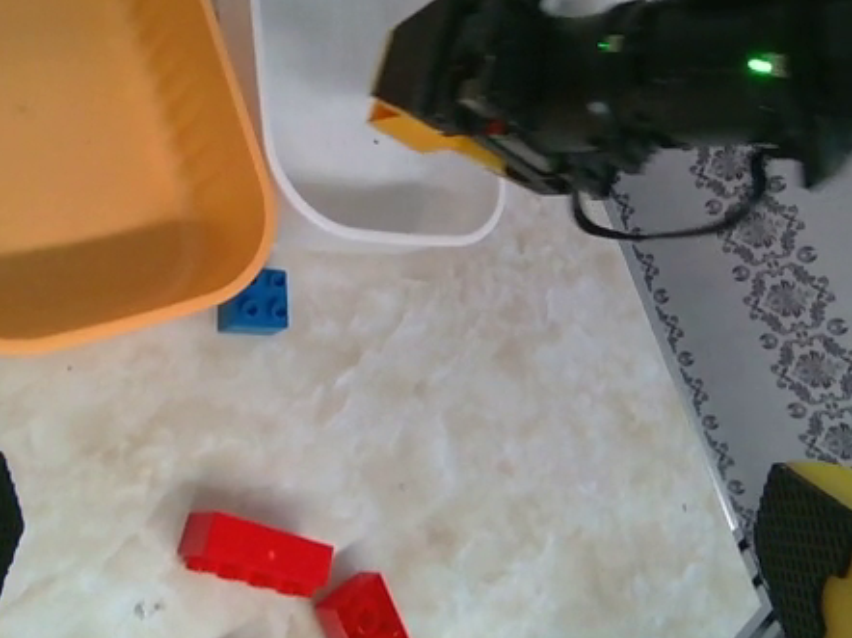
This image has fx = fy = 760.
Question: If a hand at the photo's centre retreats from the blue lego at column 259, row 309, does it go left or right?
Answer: right

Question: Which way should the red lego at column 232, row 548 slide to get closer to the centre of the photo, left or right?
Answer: right

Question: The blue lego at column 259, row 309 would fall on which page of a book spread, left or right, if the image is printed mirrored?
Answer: right

